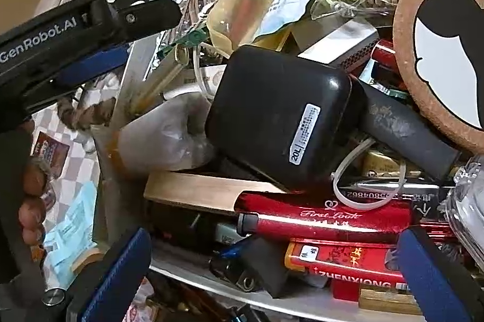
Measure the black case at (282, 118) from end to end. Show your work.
Real size ~ 5.7 cm
Endpoints: (260, 174), (306, 59)
Apparent size = sqrt((306 - 260)**2 + (174 - 59)**2) = 124 px
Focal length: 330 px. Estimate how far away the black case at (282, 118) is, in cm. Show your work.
Distance = focal length * real size / apparent size = 330 * 5.7 / 124 = 15.2 cm
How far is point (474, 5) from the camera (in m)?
0.120
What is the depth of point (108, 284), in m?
0.075
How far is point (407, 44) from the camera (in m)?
0.124
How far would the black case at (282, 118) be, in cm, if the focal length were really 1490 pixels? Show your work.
Distance = focal length * real size / apparent size = 1490 * 5.7 / 124 = 68.5 cm
